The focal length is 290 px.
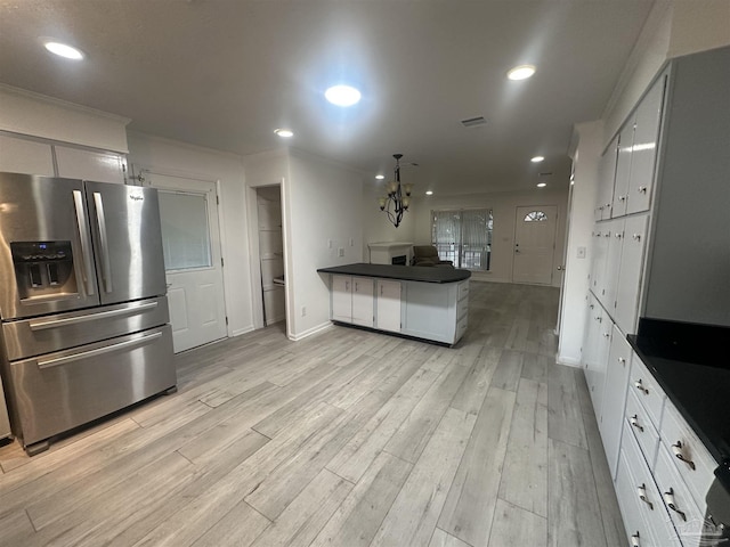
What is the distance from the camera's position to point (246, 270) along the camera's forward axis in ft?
13.7

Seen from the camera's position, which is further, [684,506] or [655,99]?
[655,99]

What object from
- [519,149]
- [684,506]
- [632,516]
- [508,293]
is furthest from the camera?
[508,293]

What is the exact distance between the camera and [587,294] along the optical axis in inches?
114

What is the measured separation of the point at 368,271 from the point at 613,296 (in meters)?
2.70

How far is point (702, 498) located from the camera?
80 centimetres

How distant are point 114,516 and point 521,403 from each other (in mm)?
2771

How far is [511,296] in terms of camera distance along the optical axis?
20.8 ft

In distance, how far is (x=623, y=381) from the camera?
5.06ft

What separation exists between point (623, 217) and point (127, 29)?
9.55ft

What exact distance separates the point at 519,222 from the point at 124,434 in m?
8.38

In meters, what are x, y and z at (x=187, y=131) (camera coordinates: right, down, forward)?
(-1.78, -1.43, 2.93)

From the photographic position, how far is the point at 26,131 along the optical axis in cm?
210

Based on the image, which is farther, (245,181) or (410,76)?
(245,181)

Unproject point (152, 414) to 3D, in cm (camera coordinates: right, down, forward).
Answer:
(-172, 114, 235)

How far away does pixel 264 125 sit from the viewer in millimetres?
2789

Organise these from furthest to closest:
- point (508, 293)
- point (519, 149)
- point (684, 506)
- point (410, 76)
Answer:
point (508, 293) > point (519, 149) > point (410, 76) > point (684, 506)

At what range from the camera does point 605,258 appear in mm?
2178

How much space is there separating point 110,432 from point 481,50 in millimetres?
3545

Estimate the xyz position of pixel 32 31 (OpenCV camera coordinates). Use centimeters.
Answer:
(-167, -122, 146)

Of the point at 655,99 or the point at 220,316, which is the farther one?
the point at 220,316

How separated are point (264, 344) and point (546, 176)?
5662mm

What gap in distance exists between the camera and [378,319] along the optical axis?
13.4 ft
